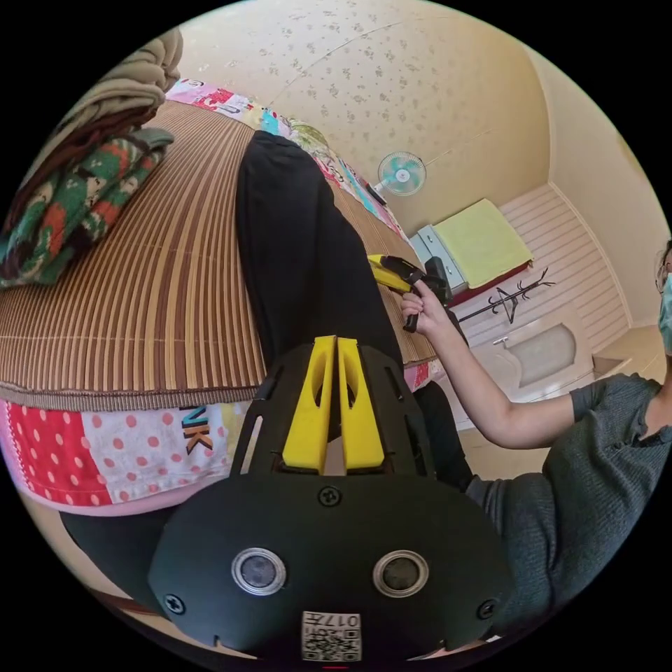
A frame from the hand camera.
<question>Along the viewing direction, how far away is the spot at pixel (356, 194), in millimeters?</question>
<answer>I'd estimate 904 mm.</answer>
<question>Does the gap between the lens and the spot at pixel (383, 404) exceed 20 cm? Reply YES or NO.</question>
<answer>NO.</answer>
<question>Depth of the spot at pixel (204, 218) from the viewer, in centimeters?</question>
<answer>18.3 cm or so.</answer>
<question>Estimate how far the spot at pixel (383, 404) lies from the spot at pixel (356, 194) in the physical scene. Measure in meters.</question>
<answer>~1.190 m</answer>
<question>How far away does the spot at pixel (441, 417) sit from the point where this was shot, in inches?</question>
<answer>Roughly 20.5 in from the viewpoint.</answer>
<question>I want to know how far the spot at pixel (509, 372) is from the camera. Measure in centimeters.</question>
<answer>The camera is 179.8 cm from the spot at pixel (509, 372).</answer>
